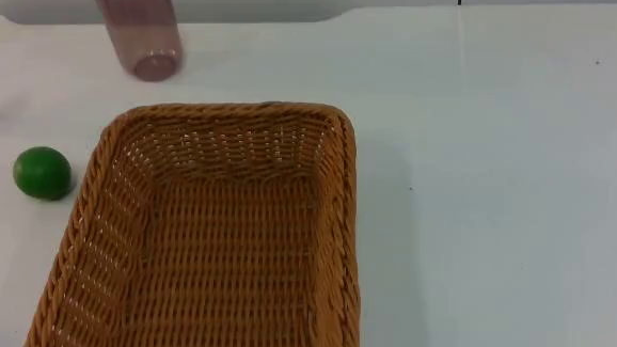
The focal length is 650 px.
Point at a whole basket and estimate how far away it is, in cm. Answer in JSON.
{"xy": [204, 282], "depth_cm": 48.4}
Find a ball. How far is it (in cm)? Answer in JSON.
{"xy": [43, 174], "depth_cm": 53.1}
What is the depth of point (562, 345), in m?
0.446
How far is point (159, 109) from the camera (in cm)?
52.5
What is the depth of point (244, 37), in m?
0.708
